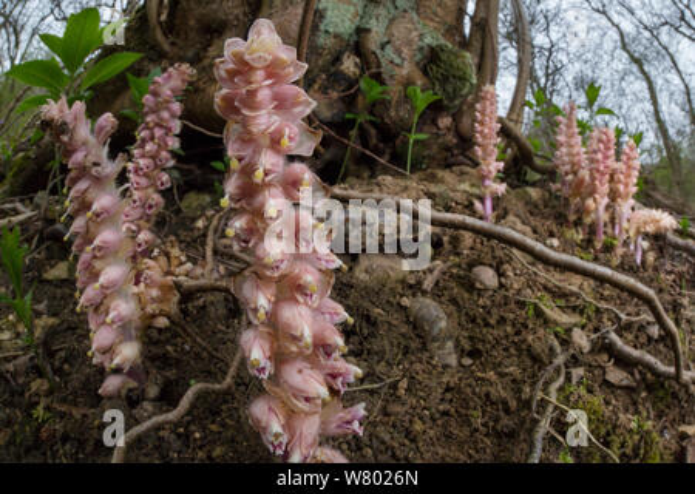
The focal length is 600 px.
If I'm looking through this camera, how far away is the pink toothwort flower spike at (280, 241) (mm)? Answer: ~229 millimetres
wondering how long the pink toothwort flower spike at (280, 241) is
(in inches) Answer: ~6.7 inches
